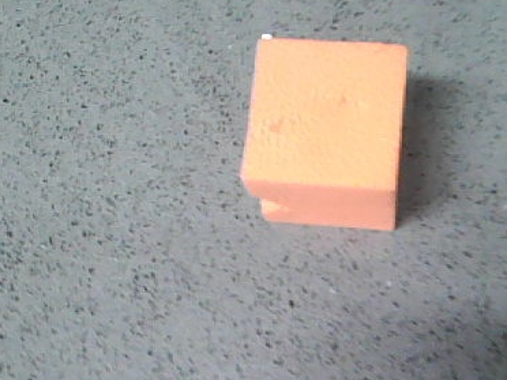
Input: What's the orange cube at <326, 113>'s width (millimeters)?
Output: Around 58 millimeters across.
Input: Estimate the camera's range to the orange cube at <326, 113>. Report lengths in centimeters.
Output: Close to 25.7 centimeters.
